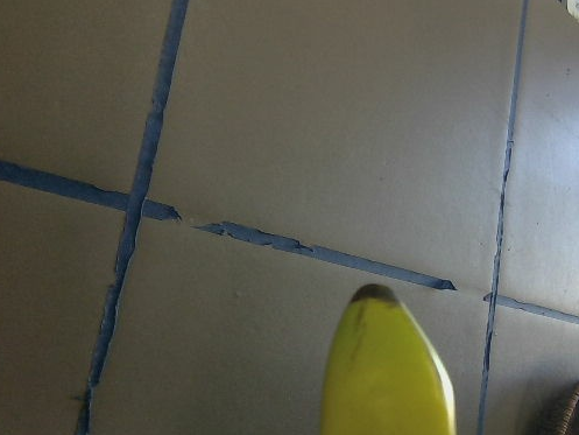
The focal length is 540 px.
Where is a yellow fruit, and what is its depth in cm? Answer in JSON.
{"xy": [387, 406], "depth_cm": 11.8}
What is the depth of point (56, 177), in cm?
29.0
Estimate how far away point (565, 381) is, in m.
0.682
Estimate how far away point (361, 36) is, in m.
0.454
